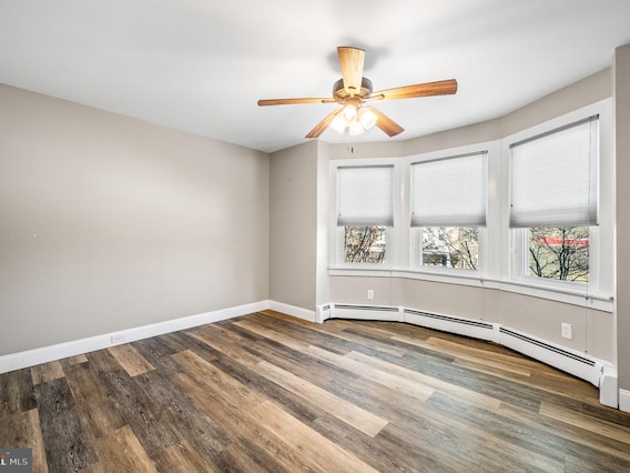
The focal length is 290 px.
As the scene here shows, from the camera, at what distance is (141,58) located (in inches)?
86.3

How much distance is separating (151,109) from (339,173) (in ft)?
8.24

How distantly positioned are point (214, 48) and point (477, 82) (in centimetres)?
219

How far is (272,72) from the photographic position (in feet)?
7.81

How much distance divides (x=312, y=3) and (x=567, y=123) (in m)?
2.53

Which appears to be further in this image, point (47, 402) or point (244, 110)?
point (244, 110)

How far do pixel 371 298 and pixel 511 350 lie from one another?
171 cm

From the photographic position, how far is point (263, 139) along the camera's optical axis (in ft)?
13.3

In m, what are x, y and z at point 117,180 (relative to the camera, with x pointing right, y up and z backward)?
(-2.20, 0.62, -3.18)

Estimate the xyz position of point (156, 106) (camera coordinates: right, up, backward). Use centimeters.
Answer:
(-166, 137, -300)

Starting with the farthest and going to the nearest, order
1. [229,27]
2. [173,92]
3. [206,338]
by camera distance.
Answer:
[206,338]
[173,92]
[229,27]

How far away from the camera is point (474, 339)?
11.4 feet

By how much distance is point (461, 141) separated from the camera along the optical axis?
3616 millimetres

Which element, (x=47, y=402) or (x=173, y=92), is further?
(x=173, y=92)

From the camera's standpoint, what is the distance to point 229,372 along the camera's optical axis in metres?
2.61

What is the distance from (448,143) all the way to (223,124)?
2.83 meters

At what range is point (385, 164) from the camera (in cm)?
415

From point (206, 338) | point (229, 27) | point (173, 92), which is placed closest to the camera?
point (229, 27)

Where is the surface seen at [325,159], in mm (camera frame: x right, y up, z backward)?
(150, 1132, -4249)

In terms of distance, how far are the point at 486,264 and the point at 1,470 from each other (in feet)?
14.1

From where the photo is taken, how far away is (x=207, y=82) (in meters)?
2.55

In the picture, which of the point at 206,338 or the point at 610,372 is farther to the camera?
the point at 206,338

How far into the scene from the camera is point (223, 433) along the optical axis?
5.99ft
